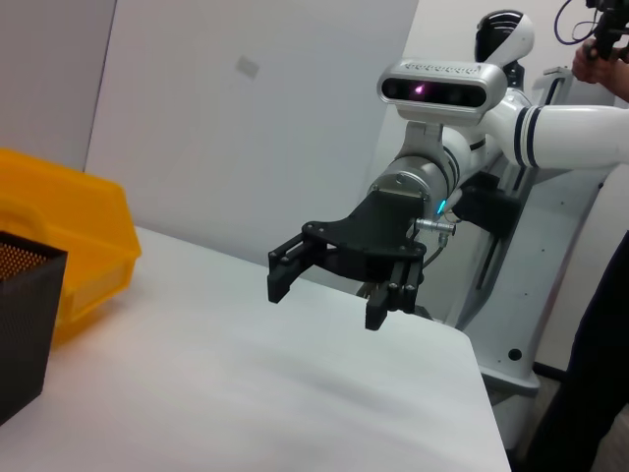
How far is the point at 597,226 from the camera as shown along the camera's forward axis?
9.118 ft

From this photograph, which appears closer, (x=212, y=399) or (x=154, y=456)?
(x=154, y=456)

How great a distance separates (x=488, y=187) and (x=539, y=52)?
837 millimetres

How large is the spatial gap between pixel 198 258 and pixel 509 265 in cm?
150.2

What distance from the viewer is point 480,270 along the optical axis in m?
2.119

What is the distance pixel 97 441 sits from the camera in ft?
1.304

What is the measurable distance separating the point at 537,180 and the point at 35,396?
186.1cm

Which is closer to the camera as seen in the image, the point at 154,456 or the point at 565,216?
the point at 154,456

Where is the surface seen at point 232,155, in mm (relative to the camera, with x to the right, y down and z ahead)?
(-110, -121, 875)

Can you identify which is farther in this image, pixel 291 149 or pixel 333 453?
pixel 291 149

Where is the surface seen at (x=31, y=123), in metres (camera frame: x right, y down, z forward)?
(-0.332, -0.139, 0.728)

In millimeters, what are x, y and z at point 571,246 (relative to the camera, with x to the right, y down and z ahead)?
(885, 25, 2028)

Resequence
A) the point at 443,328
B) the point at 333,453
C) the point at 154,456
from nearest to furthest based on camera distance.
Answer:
the point at 154,456, the point at 333,453, the point at 443,328

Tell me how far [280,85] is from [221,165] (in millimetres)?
145

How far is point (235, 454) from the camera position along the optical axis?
0.424 metres

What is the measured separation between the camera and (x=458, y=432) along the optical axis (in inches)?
21.59

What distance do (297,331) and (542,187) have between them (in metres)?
1.565

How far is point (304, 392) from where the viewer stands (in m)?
0.537

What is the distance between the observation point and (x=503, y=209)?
202.5cm

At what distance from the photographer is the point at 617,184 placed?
272.8 cm

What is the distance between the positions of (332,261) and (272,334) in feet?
0.789

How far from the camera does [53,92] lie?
754mm

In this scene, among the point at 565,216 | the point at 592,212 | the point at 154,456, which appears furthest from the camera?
the point at 592,212
